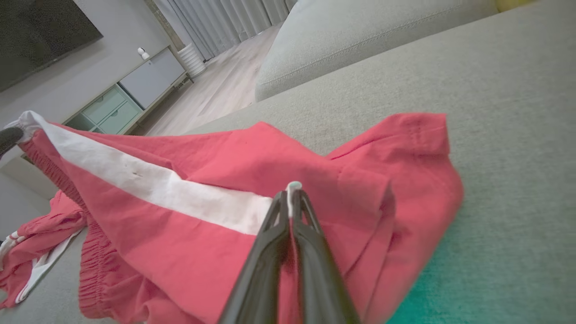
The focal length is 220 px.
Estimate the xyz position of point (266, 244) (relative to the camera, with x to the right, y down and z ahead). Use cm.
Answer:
(-0.8, 2.2, 7.7)

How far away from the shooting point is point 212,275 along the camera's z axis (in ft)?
0.384

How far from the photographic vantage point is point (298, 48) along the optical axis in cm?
55.4

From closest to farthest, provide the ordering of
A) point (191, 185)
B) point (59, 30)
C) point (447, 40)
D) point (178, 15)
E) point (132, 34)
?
1. point (191, 185)
2. point (447, 40)
3. point (59, 30)
4. point (132, 34)
5. point (178, 15)

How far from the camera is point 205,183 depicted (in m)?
0.157

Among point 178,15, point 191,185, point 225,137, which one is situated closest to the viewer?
point 191,185

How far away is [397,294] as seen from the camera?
88 millimetres

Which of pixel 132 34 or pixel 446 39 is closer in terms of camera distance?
pixel 446 39

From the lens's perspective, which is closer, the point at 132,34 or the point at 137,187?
the point at 137,187

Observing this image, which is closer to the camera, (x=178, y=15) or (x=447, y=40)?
(x=447, y=40)

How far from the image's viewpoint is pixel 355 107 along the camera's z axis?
21.8 centimetres

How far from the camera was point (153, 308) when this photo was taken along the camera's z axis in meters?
0.123

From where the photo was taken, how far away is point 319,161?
4.26 inches

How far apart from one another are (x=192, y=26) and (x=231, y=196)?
4.417 m

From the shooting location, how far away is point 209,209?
14.6 centimetres

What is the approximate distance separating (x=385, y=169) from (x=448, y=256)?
52 mm

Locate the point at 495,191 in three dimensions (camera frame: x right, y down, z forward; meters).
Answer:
(0.111, 0.006, 0.116)

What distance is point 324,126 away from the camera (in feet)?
0.717

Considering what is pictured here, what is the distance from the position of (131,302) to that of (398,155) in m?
0.197

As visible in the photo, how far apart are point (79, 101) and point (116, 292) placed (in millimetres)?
2795

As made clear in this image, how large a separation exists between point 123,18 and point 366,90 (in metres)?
3.652

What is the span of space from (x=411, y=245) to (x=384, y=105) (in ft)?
0.484

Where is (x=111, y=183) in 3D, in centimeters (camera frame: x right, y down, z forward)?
(-12.9, 0.2, 15.8)
